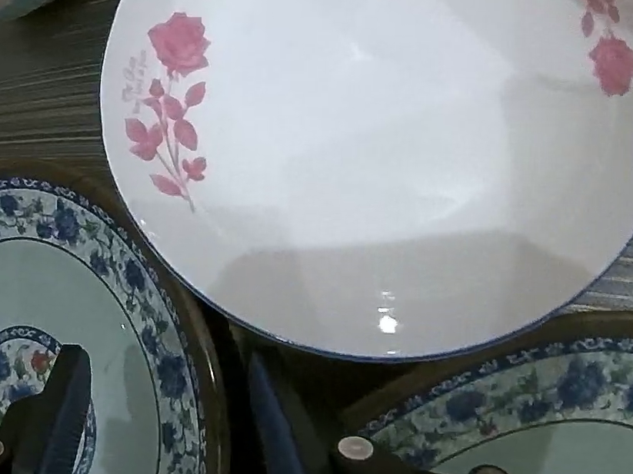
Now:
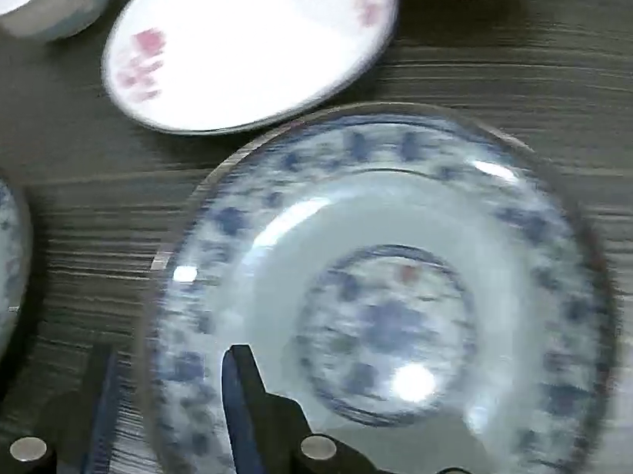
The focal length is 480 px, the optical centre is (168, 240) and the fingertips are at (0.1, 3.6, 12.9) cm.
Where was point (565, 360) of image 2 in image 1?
out of view
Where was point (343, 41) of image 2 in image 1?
[565, 106]
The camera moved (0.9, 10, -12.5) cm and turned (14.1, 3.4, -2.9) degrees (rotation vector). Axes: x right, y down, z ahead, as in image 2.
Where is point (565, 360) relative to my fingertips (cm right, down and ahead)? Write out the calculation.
In image 1: out of view, so can't triangulate
Depth by eye ≈ 12.9 cm
Right of the camera ≈ 14.9 cm
Down from the camera ≈ 4.5 cm
From the fingertips = (right, down, depth) − fingertips = (14.9, 4.5, 12.9) − (0.1, 3.6, 12.9) = (14.8, 0.9, 0.0) cm
Would the fingertips close on that exact spot? no
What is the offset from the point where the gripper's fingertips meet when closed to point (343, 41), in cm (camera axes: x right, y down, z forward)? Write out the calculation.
In image 1: (565, 106)
Lens distortion: large, but it has little effect on this depth
Corrected for the turn = (565, 106) rotated by (-14.1, -3.4, 2.9) degrees = (511, 248)
Disparity in y = 248 − 41 = 207 px
Pixels from centre = 248 − 240 = 8 px
Depth = (focal length × move down − pixels from centre × move ahead) ÷ disparity = (480 × 10 − 8 × (-12.5)) ÷ 207 = (4800 − (-100)) ÷ 207 = 4900 ÷ 207 = 23.7 cm
Right of the camera ≈ 9.7 cm
Down from the camera ≈ -11.0 cm
From the fingertips = (right, down, depth) − fingertips = (9.7, -11.0, 23.7) − (0.1, 3.6, 12.9) = (9.6, -14.6, 10.8) cm
Would the fingertips close on that exact spot? no
